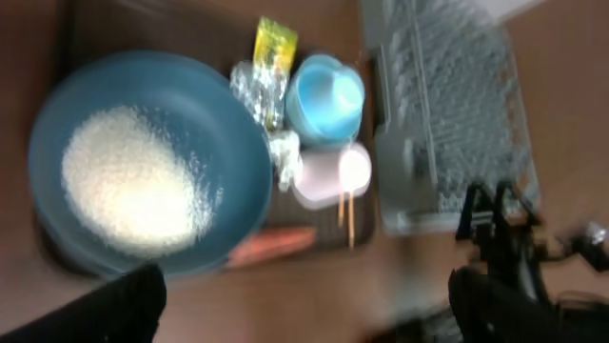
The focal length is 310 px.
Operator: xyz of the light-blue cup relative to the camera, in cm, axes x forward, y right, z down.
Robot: 37.6, 2.4, -9.8
